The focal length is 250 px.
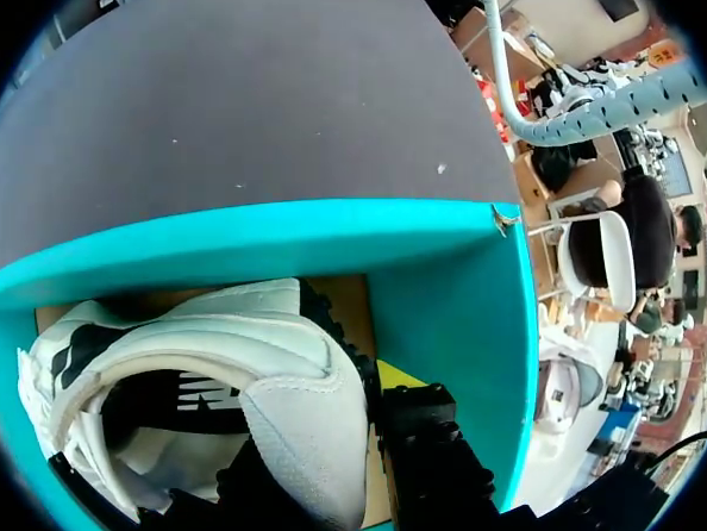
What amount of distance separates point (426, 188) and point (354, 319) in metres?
0.138

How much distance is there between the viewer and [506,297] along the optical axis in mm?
70

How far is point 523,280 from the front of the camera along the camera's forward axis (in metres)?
0.064

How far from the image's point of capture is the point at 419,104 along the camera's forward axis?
23.6 centimetres

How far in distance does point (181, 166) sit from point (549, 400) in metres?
1.166

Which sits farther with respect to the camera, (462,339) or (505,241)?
(462,339)

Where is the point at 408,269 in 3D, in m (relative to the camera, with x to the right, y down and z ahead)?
(0.029, 0.002, 0.128)

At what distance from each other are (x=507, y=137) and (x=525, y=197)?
453 millimetres

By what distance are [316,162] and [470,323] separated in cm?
16.9

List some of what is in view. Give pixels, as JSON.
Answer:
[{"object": "white shoe", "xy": [276, 344]}]

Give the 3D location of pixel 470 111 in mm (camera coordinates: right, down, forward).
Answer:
(156, -206, 264)

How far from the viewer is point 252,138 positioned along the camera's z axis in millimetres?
180

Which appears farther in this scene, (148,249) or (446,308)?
(446,308)

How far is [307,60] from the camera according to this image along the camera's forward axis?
0.202 m

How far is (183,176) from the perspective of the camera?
16.0cm

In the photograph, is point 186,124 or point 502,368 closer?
point 502,368

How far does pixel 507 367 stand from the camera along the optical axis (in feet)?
0.229

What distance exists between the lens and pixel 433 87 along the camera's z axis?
0.815ft
